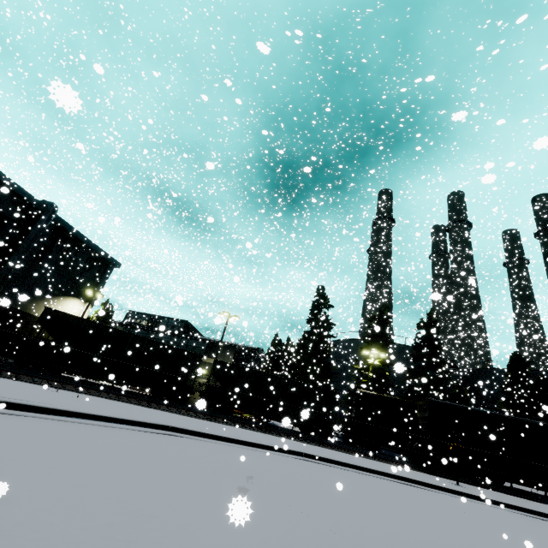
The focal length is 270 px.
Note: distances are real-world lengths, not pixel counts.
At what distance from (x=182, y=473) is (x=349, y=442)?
75.5 feet

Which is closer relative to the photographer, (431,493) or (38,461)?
(38,461)

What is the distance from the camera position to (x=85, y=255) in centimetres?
3653

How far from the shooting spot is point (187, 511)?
4.20 metres

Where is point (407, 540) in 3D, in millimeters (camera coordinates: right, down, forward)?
(2650, 5308, 5453)

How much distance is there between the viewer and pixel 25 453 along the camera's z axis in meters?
4.90

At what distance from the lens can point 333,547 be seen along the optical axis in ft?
13.9

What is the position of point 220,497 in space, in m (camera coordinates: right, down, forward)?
(-1.01, 4.21, 5.15)

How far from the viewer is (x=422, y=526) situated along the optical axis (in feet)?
22.1

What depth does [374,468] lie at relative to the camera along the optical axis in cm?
1347

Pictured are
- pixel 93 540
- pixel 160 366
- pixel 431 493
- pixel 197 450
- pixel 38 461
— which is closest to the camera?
pixel 93 540

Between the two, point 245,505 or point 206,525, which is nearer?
point 245,505

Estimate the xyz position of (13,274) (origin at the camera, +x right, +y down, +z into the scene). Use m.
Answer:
(-27.15, 0.04, 28.53)

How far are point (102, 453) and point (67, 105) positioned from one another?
23.2 feet

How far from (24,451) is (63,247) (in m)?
36.4

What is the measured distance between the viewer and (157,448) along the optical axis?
7785mm

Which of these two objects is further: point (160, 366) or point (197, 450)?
point (160, 366)

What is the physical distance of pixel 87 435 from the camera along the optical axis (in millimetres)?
7258

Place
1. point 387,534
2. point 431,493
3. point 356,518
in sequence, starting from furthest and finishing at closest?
1. point 431,493
2. point 356,518
3. point 387,534

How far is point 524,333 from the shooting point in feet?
45.3

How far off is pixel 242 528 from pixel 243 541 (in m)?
0.45

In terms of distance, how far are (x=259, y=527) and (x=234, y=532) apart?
61 centimetres

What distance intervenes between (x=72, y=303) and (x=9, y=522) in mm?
40230
